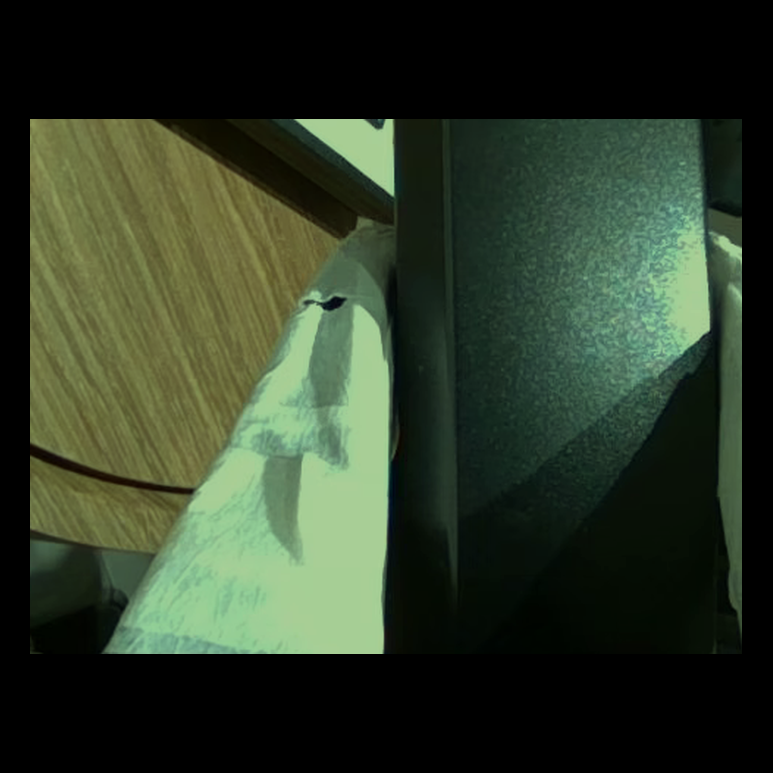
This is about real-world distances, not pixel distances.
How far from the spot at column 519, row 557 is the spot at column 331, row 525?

1.0 inches

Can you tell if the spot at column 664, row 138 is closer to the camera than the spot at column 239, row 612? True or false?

false

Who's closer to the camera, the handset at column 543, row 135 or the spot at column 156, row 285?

the handset at column 543, row 135

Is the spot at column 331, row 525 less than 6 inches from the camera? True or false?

true

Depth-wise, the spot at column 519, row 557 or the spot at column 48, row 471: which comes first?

the spot at column 519, row 557

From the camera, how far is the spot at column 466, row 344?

3.6 inches

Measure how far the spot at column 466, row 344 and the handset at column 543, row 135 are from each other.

0.9 inches

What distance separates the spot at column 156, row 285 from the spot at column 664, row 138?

8.0 inches

